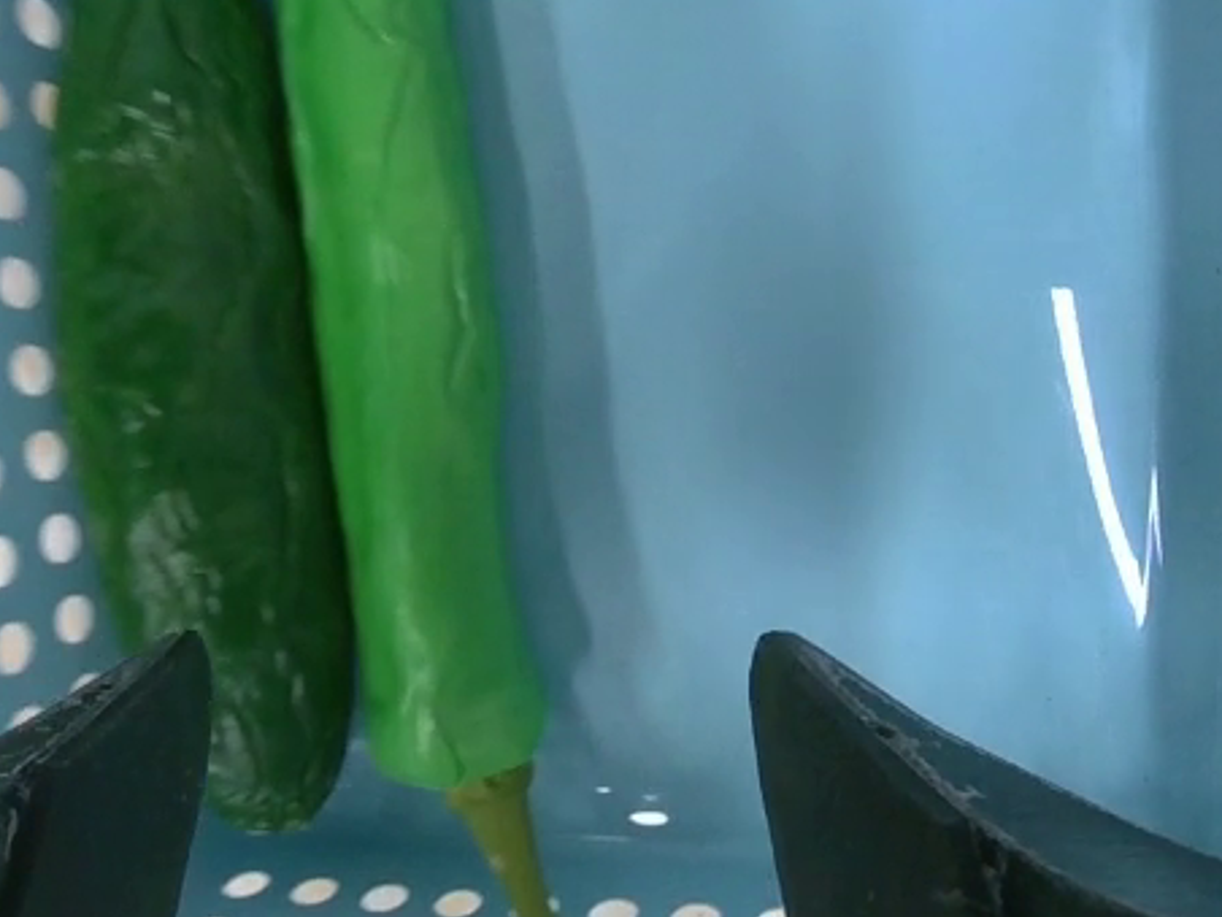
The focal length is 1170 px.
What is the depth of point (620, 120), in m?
0.20
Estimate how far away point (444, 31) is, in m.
0.19
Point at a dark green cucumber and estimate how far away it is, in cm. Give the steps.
Pixel: (187, 374)
Opposite edges: (57, 353), (309, 320)
Size in the image = √((309 − 57)² + (353 − 320)²) = 254 px
True size ≈ 4.2 cm
Depth = focal length × true size ÷ size in the image = 1170 × 4.2 ÷ 254 = 19.3 cm
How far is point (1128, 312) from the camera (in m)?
0.18
